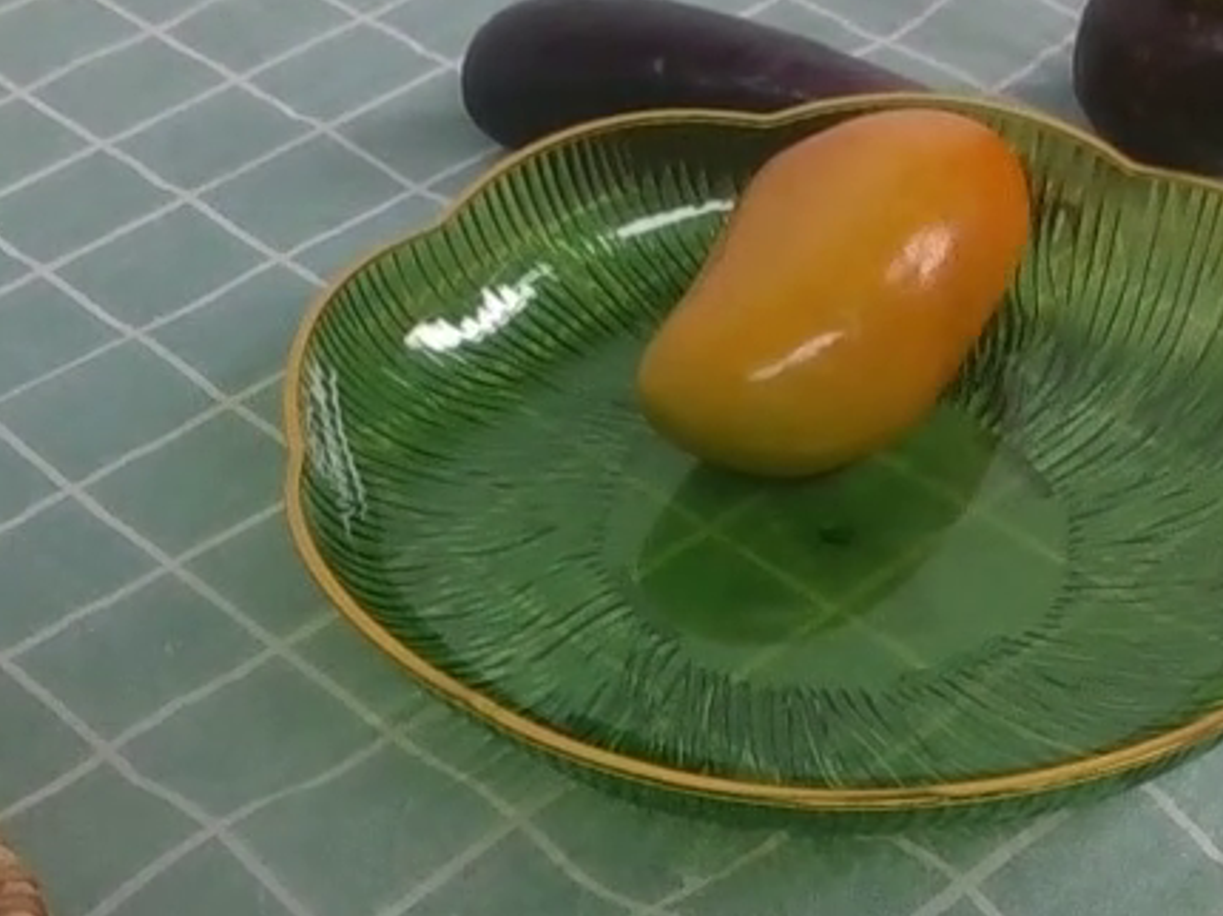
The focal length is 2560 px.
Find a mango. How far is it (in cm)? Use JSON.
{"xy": [840, 305], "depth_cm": 53.6}
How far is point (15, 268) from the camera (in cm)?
63.4
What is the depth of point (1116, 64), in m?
0.62
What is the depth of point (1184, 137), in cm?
62.1
